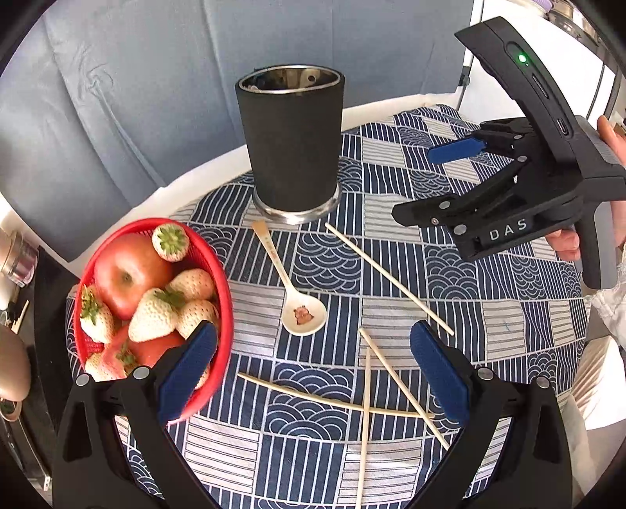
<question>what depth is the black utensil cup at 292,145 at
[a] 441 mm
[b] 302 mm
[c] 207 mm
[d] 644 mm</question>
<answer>[c]</answer>
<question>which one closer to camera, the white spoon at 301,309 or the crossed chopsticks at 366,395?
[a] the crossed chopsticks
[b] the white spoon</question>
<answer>[a]</answer>
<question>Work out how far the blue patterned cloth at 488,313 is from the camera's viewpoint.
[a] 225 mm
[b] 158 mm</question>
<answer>[a]</answer>
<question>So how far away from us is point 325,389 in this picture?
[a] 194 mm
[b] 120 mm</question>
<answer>[a]</answer>
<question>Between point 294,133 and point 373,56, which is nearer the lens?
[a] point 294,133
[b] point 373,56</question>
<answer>[a]</answer>
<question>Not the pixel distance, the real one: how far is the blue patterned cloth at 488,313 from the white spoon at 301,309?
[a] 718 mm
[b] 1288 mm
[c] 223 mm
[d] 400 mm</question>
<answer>[c]</answer>
